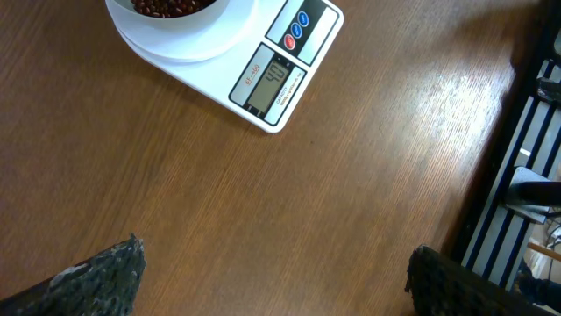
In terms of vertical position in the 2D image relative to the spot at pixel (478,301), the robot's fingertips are further up.
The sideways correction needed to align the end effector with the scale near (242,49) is 4 cm left.
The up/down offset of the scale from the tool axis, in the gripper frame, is 5 cm up.
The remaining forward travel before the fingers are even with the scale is 23 cm.
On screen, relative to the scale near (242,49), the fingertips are lower.
